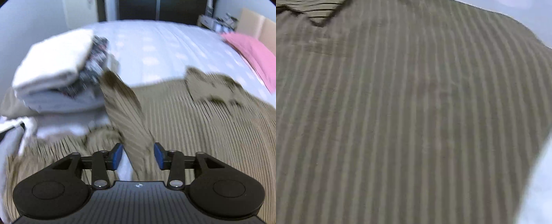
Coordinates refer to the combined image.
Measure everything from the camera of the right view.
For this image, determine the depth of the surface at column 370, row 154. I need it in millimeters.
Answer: approximately 260 millimeters
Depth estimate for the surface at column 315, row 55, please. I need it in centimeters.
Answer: approximately 32.9 centimeters
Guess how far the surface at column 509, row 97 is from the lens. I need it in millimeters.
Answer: approximately 282 millimeters
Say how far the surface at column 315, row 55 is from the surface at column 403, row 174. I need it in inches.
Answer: approximately 6.8 inches
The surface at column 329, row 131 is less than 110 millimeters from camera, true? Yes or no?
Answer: no
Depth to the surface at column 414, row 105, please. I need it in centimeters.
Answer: approximately 29.2 centimeters
